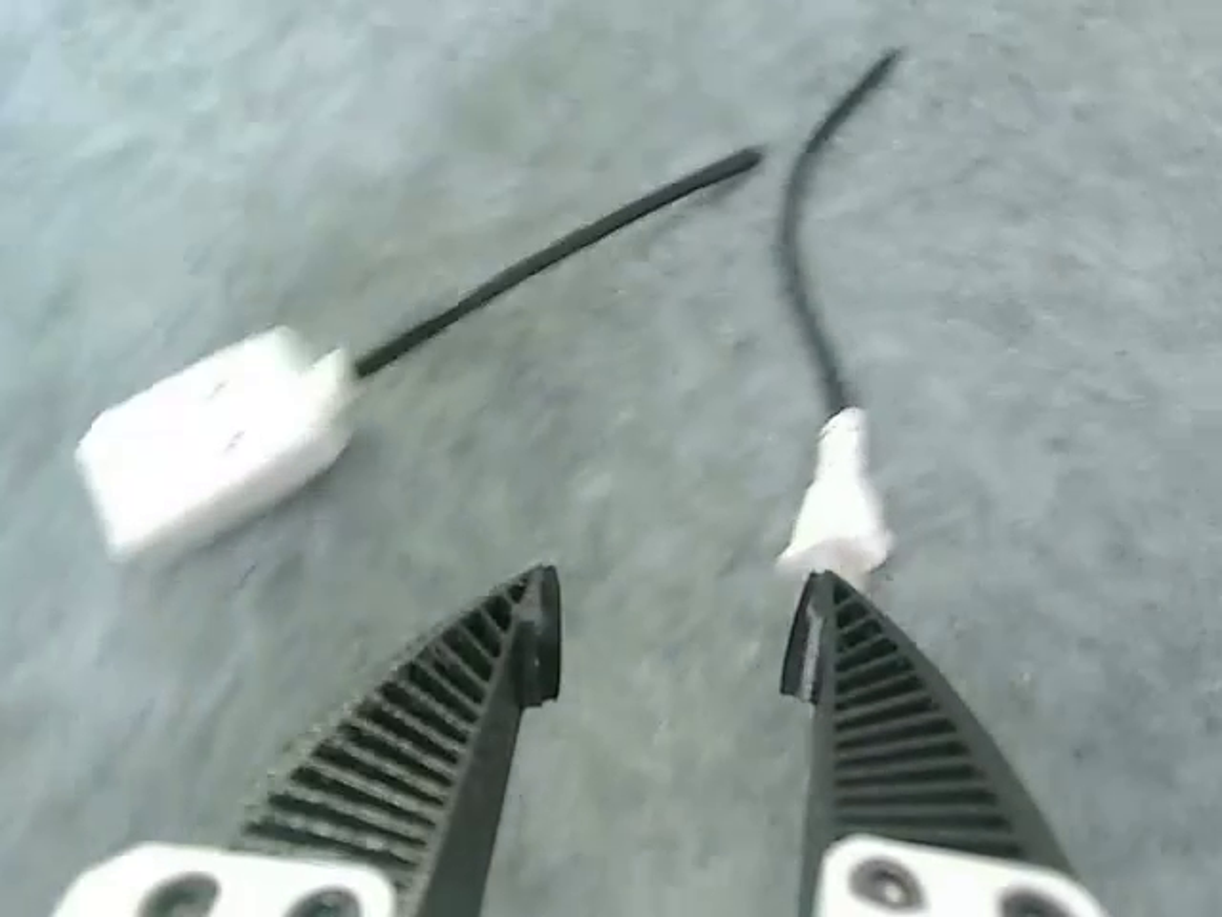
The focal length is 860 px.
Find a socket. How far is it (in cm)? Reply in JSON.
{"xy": [212, 440], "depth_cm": 19.3}
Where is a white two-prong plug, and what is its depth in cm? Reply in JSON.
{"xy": [839, 505], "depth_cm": 19.7}
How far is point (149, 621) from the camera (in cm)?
20.1
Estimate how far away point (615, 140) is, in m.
0.259
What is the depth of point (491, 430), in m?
0.220
